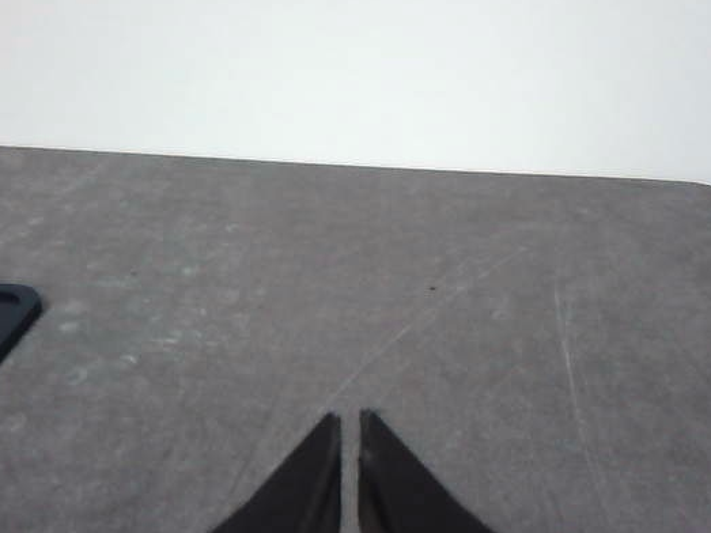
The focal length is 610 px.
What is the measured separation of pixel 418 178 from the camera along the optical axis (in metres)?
0.697

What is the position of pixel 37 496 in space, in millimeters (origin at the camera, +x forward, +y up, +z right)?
(273, -104, -143)

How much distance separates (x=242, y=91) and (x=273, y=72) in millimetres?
41

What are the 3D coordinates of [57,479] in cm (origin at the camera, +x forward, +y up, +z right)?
(28.3, -9.9, -13.8)

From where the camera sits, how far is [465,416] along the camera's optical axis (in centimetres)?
34.0

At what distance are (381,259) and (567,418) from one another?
0.696 feet

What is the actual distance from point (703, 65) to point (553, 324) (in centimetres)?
40.7

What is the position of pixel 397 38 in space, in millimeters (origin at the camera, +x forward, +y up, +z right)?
(652, 237, 44)

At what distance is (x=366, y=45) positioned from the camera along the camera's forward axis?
2.148ft

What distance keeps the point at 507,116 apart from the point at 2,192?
52.3 centimetres

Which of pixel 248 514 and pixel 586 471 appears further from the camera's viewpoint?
pixel 586 471

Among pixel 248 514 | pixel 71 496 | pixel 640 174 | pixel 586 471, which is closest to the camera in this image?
pixel 248 514

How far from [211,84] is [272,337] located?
0.384m

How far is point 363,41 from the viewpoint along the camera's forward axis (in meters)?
0.652

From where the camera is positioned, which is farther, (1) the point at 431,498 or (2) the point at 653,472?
(2) the point at 653,472

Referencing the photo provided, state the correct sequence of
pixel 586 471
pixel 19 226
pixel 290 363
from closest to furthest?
pixel 586 471
pixel 290 363
pixel 19 226

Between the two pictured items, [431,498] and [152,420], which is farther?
[152,420]

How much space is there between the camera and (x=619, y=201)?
0.667 metres

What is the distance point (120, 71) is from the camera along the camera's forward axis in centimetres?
66.8

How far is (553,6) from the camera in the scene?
636 millimetres

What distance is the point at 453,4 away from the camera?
636 millimetres

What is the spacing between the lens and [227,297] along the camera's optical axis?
0.439 metres

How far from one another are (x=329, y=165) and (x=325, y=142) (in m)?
0.028
